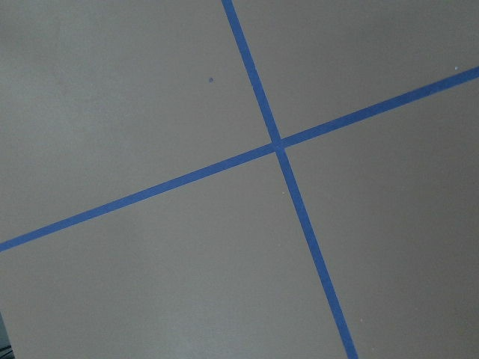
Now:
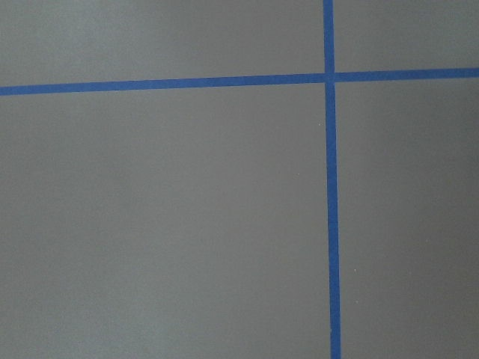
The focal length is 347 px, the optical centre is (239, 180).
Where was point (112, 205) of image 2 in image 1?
[127, 316]
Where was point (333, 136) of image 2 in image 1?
[301, 197]
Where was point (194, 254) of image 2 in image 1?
[211, 341]
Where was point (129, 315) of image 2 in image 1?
out of view
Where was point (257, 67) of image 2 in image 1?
[209, 155]
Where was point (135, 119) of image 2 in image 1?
[120, 235]
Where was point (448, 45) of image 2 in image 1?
[384, 73]
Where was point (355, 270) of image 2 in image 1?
[364, 316]
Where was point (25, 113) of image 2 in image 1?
[28, 258]
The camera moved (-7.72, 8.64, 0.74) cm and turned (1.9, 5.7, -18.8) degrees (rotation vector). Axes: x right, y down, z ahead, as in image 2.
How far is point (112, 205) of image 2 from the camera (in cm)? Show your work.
Match in image 1: (127, 316)
Lens distortion: small
Corrected for the turn = (127, 316) rotated by (-1.9, -5.7, 18.8) degrees = (44, 284)
Shift in y = 284 - 205 = 79 px
Pixels from centre = 284 - 180 = 104 px
Depth = (focal length * move down - pixels from centre * move ahead) / shift = (347 * 8.64 - 104 * 0.74) / 79 = (2998.08 - 76.96) / 79 = 2921.12 / 79 = 37.0 cm
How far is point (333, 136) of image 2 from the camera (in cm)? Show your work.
Match in image 1: (301, 197)
Lens distortion: small
Corrected for the turn = (301, 197) rotated by (-1.9, -5.7, 18.8) degrees = (256, 221)
Shift in y = 221 - 136 = 85 px
Pixels from centre = 221 - 180 = 41 px
Depth = (focal length * move down - pixels from centre * move ahead) / shift = (347 * 8.64 - 41 * 0.74) / 85 = (2998.08 - 30.34) / 85 = 2967.74 / 85 = 34.9 cm
